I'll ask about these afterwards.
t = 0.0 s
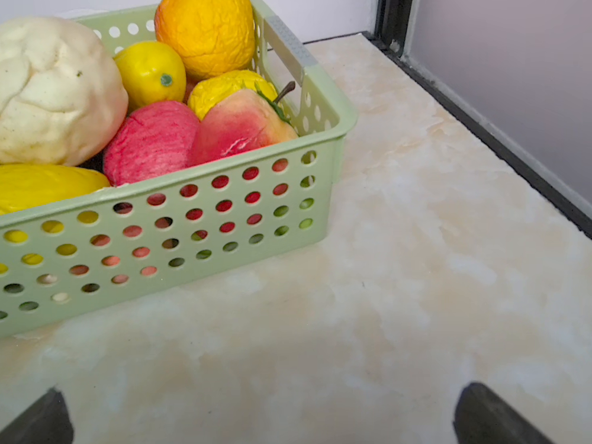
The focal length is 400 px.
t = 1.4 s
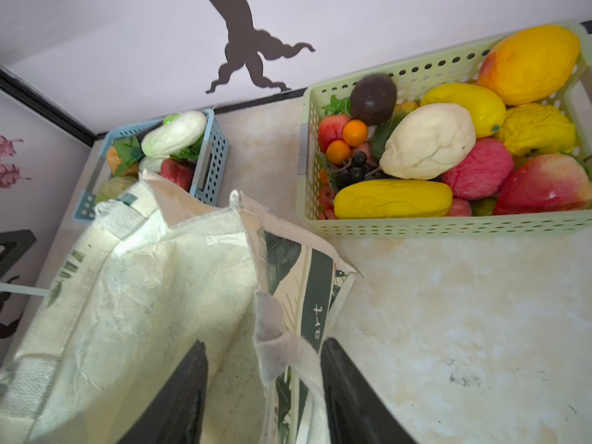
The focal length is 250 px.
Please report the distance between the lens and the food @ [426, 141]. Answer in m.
Approx. 0.262 m.

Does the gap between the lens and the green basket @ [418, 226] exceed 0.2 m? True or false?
True.

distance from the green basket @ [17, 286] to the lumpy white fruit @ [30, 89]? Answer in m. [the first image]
Approx. 0.089 m.

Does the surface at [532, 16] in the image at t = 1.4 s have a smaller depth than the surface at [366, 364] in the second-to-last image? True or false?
False.

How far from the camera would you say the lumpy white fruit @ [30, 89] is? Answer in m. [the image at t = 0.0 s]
Approx. 0.172 m.

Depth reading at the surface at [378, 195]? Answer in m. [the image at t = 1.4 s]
Approx. 0.285 m.

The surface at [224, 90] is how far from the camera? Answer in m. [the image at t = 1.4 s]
Approx. 0.534 m.

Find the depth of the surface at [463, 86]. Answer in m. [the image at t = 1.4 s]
Approx. 0.315 m.

